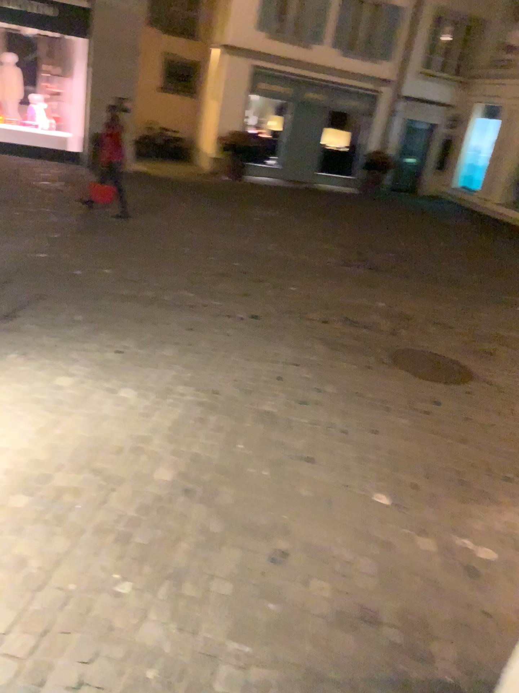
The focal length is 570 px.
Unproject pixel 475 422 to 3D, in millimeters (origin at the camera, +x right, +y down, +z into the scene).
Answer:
(1600, 613, 4230)

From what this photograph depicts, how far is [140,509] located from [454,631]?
56.0 inches

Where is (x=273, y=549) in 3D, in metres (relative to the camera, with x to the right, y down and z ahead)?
(0.06, 0.94, 2.57)

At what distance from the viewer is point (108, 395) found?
3.59 metres

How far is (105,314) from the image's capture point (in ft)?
16.0

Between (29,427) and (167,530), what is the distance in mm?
1066

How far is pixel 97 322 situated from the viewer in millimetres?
4672

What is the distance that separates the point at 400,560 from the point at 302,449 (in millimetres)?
954

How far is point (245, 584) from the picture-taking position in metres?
2.34

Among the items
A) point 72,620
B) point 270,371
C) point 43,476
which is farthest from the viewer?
point 270,371

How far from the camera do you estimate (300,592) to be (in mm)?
2354

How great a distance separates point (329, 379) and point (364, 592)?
2.21m

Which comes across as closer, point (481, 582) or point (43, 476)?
point (481, 582)

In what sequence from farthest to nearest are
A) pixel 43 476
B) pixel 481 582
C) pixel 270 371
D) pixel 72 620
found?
pixel 270 371 → pixel 43 476 → pixel 481 582 → pixel 72 620

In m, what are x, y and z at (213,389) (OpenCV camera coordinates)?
(-0.31, 0.35, 3.97)

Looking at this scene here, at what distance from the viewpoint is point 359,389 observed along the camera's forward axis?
14.4ft

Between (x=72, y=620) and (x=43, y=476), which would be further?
(x=43, y=476)

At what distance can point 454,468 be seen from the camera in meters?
3.53

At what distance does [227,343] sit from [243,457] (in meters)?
1.67

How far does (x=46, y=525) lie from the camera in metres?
2.44

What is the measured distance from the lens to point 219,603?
7.28ft

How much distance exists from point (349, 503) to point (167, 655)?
132 cm
